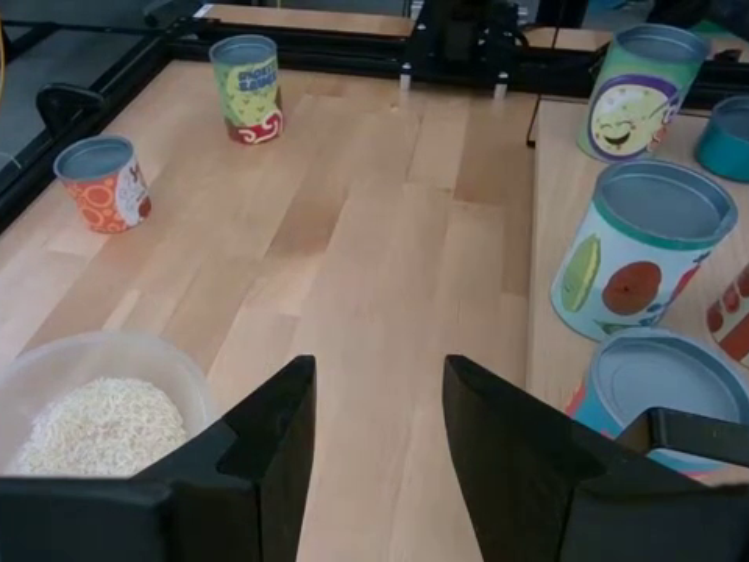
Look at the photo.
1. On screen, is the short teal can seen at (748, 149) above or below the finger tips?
Above.
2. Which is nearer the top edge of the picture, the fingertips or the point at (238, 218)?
The point at (238, 218).
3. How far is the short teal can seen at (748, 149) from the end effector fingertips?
Approximately 416 millimetres.
